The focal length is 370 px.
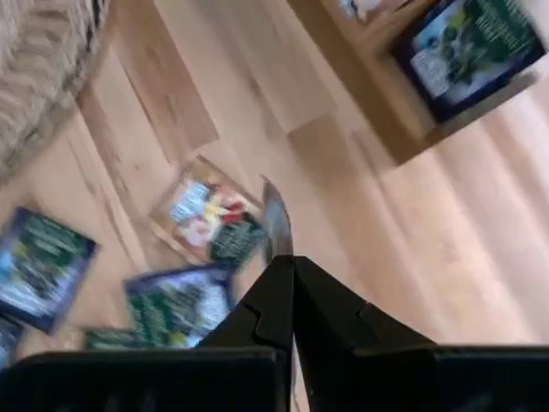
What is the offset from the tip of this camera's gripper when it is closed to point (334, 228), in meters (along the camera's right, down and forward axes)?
(0.036, -0.003, 0.158)

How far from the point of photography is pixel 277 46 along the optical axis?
0.280 metres

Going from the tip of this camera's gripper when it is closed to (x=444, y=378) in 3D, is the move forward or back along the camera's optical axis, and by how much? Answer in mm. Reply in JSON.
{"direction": "back", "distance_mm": 73}

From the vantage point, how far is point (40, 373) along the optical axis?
0.111 feet

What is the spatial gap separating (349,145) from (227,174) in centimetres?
9.1

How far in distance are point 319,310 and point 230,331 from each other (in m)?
0.019

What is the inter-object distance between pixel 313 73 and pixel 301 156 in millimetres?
63

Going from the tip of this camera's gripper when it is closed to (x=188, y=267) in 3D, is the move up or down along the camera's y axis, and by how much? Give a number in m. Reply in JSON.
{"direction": "down", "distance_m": 0.024}

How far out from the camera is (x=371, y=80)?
0.275 meters

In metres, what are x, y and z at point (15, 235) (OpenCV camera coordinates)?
(-0.186, 0.021, 0.259)

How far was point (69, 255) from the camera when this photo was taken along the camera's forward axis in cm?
26.0

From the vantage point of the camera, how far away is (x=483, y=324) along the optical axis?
26.3cm

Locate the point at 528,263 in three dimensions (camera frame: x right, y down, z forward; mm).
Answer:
(181, 41, 268)

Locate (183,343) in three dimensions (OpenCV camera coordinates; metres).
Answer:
(-0.063, 0.095, 0.254)

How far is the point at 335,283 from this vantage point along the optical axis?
8.5 centimetres

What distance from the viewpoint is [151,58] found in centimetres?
27.7

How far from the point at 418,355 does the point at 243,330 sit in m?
0.032

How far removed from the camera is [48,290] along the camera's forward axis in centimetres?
25.6

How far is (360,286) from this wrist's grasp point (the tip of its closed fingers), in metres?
0.168

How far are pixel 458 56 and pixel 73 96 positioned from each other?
26.5cm

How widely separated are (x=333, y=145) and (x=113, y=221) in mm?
169

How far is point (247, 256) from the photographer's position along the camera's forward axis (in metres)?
0.262
